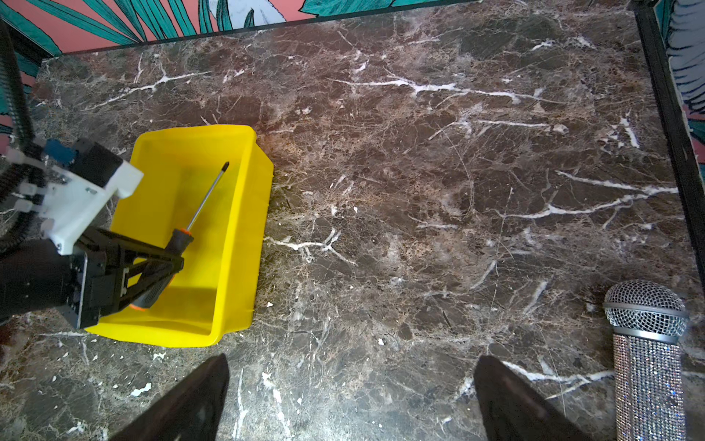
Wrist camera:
Project the fingertip-to-glittery silver cylinder vector onto the approach axis: how long is it?
1: 98 millimeters
2: 66 millimeters

2

Project the fingertip-to-screwdriver vector onto the approach axis: how long is it?
1: 209 millimeters
2: 393 millimeters

1

can u tell if the glittery silver cylinder is left or right of gripper
1: left
2: right

2

Please say if the screwdriver is on the left or right of the tool.
1: right
2: left

2

in gripper-cam coordinates, is the glittery silver cylinder an up move or a down move?
1: down
2: up

1

